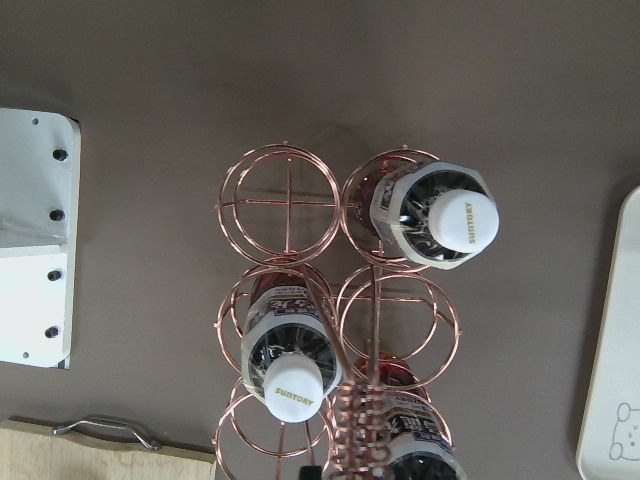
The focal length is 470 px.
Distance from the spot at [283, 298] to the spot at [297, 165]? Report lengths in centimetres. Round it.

About 17 centimetres

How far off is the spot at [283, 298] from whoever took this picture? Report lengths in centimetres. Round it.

About 32 centimetres

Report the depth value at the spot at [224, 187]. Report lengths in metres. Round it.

About 0.45 metres

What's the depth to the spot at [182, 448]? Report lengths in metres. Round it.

About 0.49 metres

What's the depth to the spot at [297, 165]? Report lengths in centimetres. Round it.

About 45 centimetres

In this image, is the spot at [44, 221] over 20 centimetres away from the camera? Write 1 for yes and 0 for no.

1

